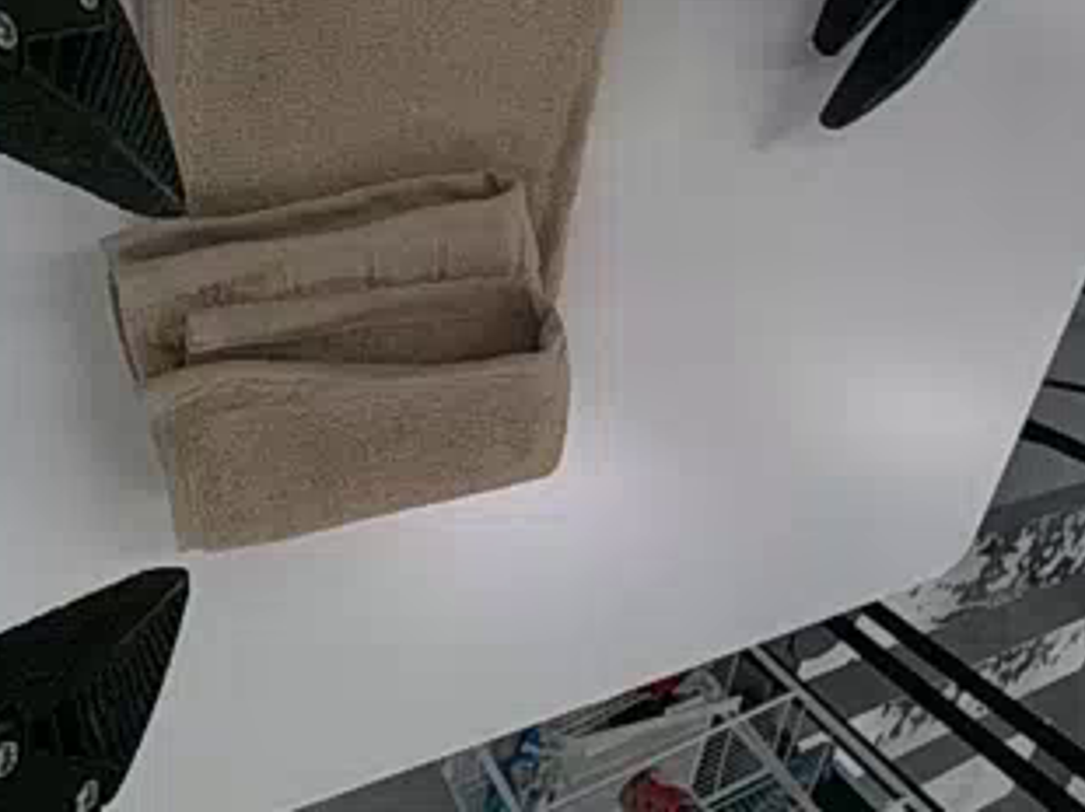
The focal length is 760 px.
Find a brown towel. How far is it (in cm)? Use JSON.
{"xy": [341, 327], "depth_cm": 28.7}
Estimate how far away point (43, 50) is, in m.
0.128
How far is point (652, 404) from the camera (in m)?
0.435
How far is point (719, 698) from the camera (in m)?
1.894
